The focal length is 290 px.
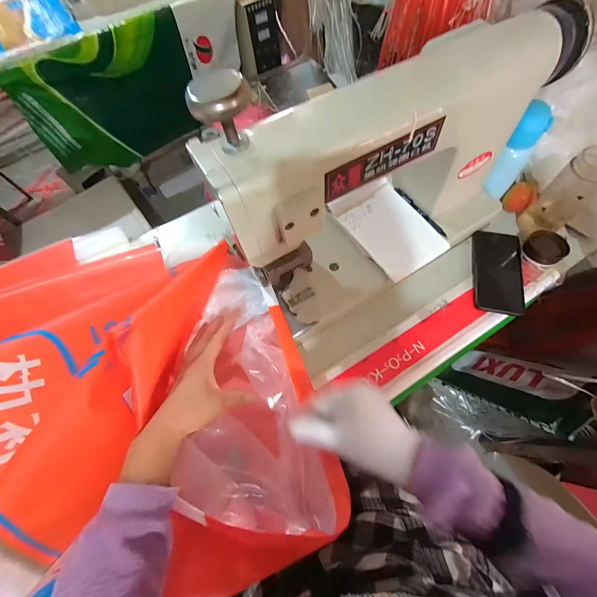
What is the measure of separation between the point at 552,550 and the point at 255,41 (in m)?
1.739

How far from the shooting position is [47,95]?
107.6cm

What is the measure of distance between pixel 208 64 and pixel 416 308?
4.808ft

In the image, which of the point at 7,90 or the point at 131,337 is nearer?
the point at 131,337

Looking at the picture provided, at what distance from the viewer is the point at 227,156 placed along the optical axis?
0.275 metres

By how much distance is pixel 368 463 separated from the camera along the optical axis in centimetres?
27.7

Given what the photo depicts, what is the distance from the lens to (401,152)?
13.05 inches

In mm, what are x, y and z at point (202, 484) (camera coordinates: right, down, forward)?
(-117, 227, 355)

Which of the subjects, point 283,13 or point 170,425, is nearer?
point 170,425

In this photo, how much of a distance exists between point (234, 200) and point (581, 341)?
41.10 inches

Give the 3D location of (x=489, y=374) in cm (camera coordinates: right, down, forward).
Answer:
(63.7, 25.2, 93.1)

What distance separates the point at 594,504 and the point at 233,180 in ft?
3.219

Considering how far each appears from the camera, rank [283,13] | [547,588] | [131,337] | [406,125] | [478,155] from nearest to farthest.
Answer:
[547,588]
[406,125]
[131,337]
[478,155]
[283,13]

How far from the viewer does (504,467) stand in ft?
3.075

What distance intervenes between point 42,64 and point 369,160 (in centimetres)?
136.6

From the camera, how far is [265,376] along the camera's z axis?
1.340 ft

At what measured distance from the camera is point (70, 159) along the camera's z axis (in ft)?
4.464

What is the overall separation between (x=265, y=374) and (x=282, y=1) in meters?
1.958

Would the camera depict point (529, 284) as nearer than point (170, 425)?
No

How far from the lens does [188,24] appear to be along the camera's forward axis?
113.3 cm

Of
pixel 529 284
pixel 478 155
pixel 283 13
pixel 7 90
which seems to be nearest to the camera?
pixel 478 155

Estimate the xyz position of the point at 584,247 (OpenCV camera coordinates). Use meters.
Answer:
(0.526, -0.094, 0.505)

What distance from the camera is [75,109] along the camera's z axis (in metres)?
1.179
